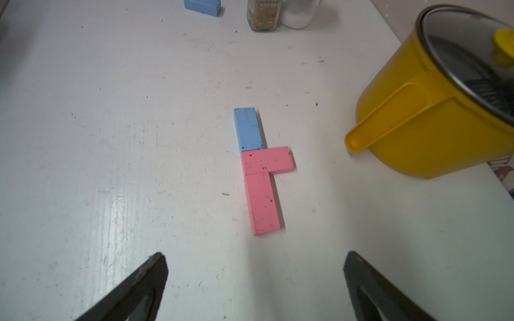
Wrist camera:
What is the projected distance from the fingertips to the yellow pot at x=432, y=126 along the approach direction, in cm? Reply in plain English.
About 11.4 cm, forward only.
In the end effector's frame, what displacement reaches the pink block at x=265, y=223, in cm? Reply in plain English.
Shift 0.9 cm to the right, 5.3 cm down and 7.8 cm forward.
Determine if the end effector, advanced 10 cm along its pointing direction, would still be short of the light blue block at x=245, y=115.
yes
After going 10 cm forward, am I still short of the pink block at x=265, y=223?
no
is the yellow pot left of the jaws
no
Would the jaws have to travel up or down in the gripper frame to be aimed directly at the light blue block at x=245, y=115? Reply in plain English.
You'd move up.
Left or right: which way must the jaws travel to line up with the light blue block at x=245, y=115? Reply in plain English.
Left for the light blue block at x=245, y=115.
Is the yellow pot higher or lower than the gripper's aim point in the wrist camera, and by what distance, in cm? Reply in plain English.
Nudge it 3.4 cm up.
